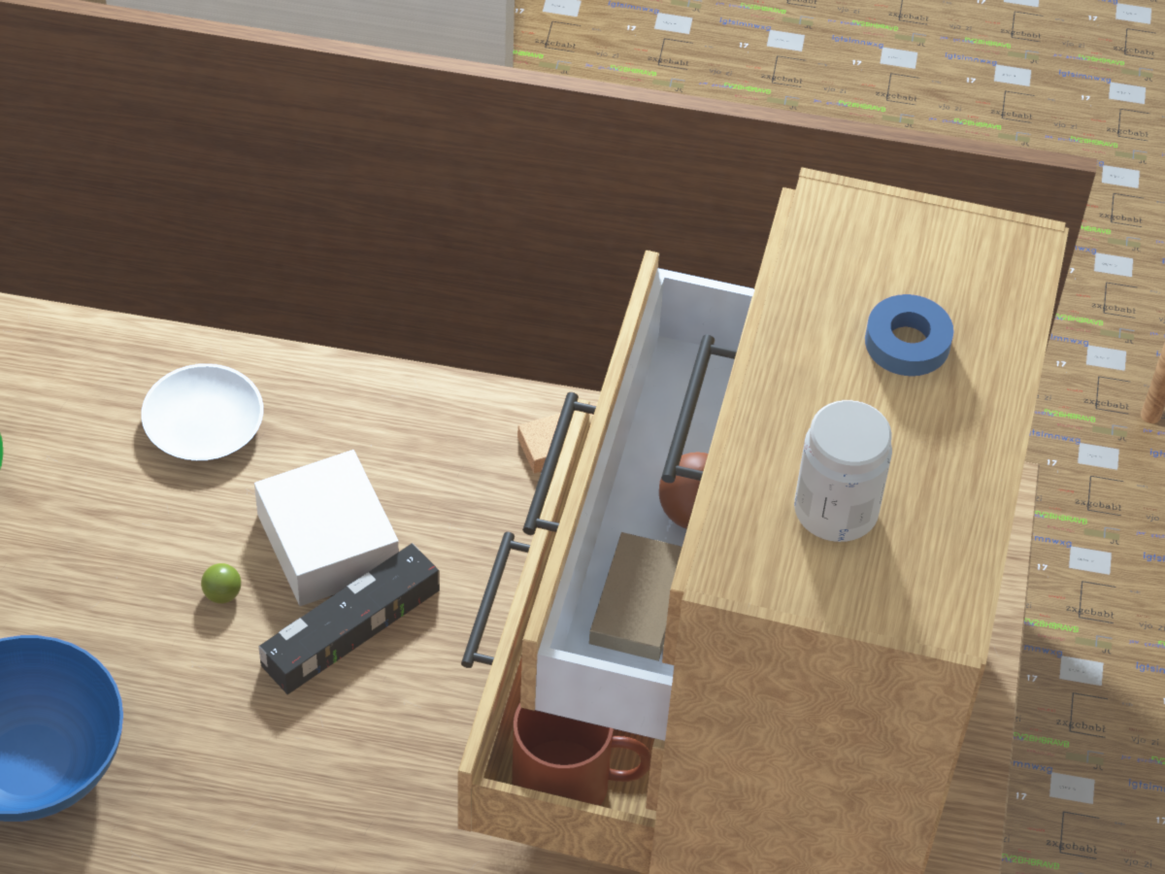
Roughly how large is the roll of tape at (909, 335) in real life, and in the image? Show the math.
True size ≈ 6.7 cm
Edge pixels: (867, 326), (951, 344)
Size in pixels = √((951 − 867)² + (344 − 326)²) = 86 px
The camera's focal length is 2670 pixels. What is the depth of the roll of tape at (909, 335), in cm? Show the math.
Distance = focal length × true size / size in pixels = 2670 × 6.7 / 86 = 208.0 cm
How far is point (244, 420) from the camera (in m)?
2.783
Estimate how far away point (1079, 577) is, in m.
3.504
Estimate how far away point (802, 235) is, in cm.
218.8
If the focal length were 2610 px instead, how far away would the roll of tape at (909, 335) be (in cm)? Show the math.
Distance = focal length × true size / size in pixels = 2610 × 6.7 / 86 = 203.3 cm
